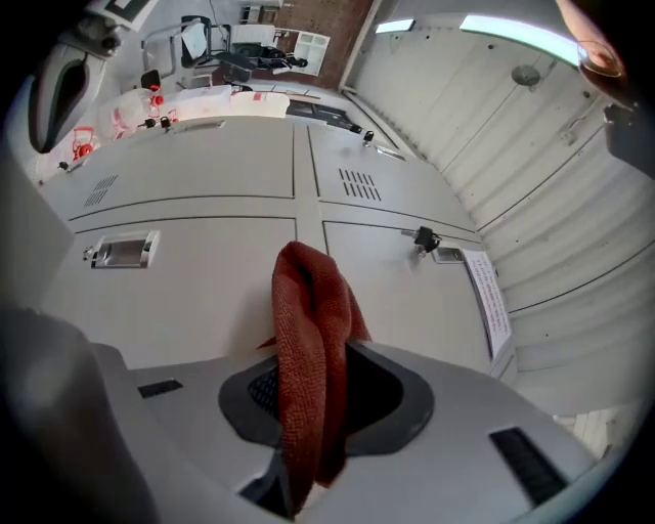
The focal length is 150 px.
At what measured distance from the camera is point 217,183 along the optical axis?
154mm

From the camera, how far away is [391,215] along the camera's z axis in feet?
0.72

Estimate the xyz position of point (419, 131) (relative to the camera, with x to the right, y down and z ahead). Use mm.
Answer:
(1177, -1701, 1487)

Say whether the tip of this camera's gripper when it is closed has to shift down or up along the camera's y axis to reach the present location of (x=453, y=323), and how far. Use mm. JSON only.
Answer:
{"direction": "down", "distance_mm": 33}

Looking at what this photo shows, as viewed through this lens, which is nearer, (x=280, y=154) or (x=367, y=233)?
(x=367, y=233)

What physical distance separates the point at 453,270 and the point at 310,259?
9.70 inches

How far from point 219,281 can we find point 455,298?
0.976 feet

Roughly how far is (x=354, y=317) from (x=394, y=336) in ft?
0.22

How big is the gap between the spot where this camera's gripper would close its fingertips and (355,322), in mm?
28

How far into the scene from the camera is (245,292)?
0.389 feet

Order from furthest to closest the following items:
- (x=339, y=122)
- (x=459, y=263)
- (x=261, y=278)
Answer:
(x=339, y=122) > (x=459, y=263) > (x=261, y=278)

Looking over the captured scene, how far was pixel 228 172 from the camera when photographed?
16.6 cm

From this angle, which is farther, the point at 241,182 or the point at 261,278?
the point at 241,182

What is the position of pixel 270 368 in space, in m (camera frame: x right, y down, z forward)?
(-0.029, 0.054, 0.066)

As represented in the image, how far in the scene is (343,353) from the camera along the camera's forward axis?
8.8 centimetres

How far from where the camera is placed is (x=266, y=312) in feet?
0.39

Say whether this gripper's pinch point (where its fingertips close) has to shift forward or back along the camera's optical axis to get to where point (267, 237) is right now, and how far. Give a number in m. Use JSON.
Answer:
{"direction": "forward", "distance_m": 0.039}

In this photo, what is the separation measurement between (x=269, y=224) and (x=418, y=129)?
2494 mm

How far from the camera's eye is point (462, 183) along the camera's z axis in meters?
1.15

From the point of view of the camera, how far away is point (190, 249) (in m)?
0.12

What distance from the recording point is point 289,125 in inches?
10.48

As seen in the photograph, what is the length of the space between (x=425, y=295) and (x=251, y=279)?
0.645ft

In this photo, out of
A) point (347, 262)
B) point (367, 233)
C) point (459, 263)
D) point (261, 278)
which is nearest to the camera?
point (261, 278)

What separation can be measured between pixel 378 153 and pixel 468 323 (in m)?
0.39

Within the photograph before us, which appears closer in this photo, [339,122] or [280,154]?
[280,154]

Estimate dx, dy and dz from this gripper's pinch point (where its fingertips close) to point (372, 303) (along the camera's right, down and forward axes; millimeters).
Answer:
(50, -11, 42)

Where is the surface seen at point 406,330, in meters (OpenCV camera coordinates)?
(0.083, 0.073, 0.147)
